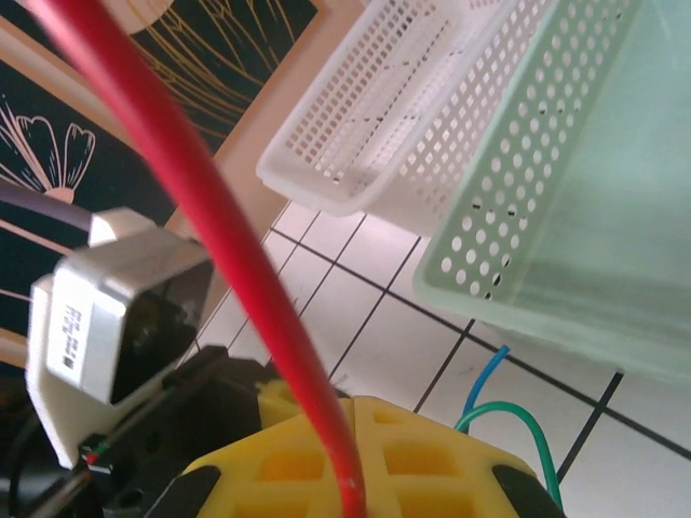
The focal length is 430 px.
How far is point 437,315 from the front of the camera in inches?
13.09

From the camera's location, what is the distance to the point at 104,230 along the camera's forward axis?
0.442ft

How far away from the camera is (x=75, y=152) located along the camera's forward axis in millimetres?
570

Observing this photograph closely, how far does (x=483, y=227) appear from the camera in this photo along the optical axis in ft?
0.880

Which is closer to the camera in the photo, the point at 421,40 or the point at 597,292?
the point at 597,292

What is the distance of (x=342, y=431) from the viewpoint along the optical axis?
49 mm

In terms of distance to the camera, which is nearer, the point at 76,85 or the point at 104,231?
the point at 104,231

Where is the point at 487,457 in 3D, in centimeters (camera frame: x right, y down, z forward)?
(2.2, 3.0, 6.5)

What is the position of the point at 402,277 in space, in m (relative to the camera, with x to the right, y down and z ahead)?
(0.051, 0.013, 0.383)

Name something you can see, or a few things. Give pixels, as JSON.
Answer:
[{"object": "red cable", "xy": [216, 216]}]

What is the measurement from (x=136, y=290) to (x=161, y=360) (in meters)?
0.034

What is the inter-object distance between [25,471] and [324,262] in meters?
0.356

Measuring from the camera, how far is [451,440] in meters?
0.070

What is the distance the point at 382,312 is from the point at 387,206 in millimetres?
108

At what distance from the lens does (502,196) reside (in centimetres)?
27.6

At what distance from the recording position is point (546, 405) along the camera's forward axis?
0.795ft

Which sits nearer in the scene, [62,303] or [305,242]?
[62,303]

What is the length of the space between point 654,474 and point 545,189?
0.182 meters
